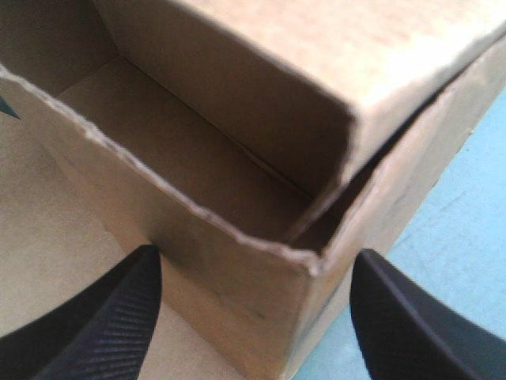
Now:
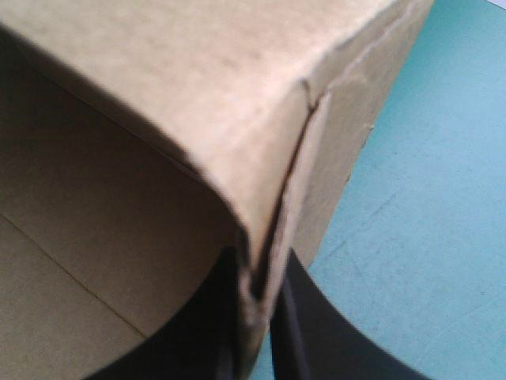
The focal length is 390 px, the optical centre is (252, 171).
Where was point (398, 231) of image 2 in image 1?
[467, 229]
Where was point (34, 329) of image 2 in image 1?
hidden
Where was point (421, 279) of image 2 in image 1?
[490, 278]
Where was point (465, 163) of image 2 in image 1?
out of view
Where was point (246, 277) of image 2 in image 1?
moved
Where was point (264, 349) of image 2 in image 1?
[324, 331]
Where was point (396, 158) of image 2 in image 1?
[468, 155]
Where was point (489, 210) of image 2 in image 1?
out of view
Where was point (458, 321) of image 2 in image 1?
out of view
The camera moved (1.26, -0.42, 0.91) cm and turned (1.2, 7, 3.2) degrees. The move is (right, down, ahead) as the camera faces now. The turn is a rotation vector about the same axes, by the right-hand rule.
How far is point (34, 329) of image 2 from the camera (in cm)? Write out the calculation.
In image 1: hidden, so can't triangulate
Depth by eye ≈ 21.9 cm
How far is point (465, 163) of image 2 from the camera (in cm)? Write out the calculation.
In image 1: out of view, so can't triangulate
Depth by eye ≈ 29.9 cm
